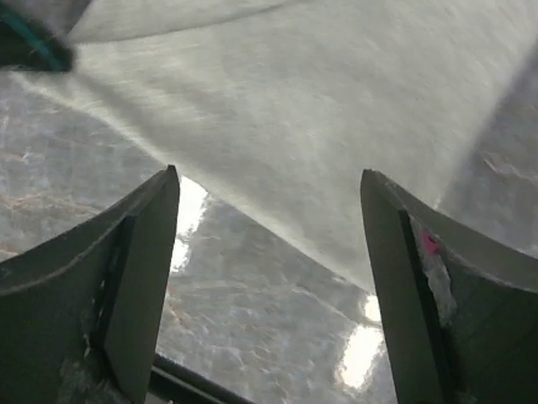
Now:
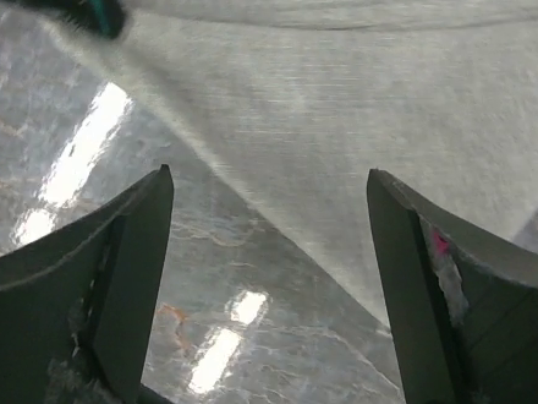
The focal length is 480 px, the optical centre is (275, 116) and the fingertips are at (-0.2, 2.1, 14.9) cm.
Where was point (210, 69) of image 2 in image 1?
[147, 76]
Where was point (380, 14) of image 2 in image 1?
out of view
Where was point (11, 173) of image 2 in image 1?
[25, 192]
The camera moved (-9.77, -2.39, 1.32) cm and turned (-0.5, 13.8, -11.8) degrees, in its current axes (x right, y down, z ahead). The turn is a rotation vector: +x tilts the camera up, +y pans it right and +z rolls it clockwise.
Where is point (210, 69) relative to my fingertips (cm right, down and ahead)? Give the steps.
Match in image 1: (147, 76)
Lens distortion: small
With the camera's turn undone = (147, 76) rotated by (0.5, -13.8, 11.8) degrees = (26, 27)
Disparity in x = 26 - 210 = -184 px
Pixels from centre = 26 - 275 = -249 px
Depth = (focal length * move right - pixels from centre * move ahead) / disparity = (480 * (-9.77) - (-249) * 1.32) / (-184) = (-4689.6 - (-328.68)) / (-184) = -4360.92 / (-184) = 23.7 cm
Right of the camera = (x - centre x) * depth / focal length = (210 - 275) * 23.7 / 480 = -3.2 cm
Down from the camera = (y - centre y) * depth / focal length = (69 - 116) * 23.7 / 480 = -2.3 cm
Offset = (right, down, depth) - fingertips = (-3.2, -2.3, 23.7) - (-0.2, 2.1, 14.9) = (-3.0, -4.4, 8.8) cm
Would the fingertips close on that exact spot? no
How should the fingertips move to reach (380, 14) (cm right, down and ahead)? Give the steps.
Match in image 1: out of view, so can't triangulate
Estimated depth ~ 24.4 cm
Right of the camera = (x - centre x) * depth / focal length = (380 - 275) * 24.4 / 480 = 5.3 cm
Down from the camera = (y - centre y) * depth / focal length = (14 - 116) * 24.4 / 480 = -5.2 cm
Offset = (right, down, depth) - fingertips = (5.3, -5.2, 24.4) - (-0.2, 2.1, 14.9) = (5.5, -7.3, 9.5) cm
Would the fingertips close on that exact spot? no
